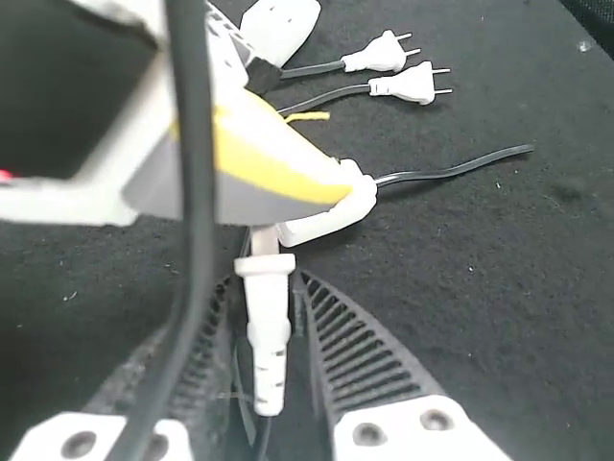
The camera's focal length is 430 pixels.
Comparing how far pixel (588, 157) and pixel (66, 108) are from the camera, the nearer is pixel (66, 108).
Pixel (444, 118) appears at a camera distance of 27.8 centimetres.
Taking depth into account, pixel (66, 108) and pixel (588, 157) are 33.3 centimetres apart.
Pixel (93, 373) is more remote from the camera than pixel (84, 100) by 9.5 centimetres.
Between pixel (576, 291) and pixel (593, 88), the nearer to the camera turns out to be pixel (576, 291).
